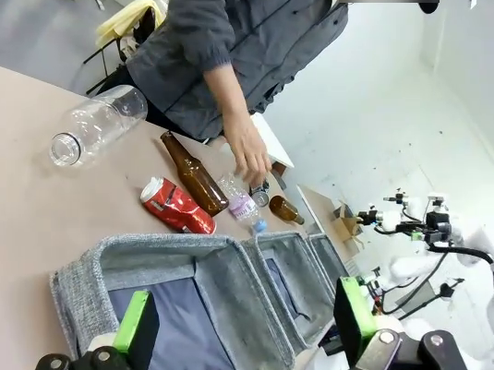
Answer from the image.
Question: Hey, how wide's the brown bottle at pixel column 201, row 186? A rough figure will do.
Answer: 5 centimetres

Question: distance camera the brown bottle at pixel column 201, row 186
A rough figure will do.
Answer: 62 centimetres

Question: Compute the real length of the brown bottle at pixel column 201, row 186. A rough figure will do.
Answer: 20 centimetres

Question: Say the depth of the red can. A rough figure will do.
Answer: 50 centimetres

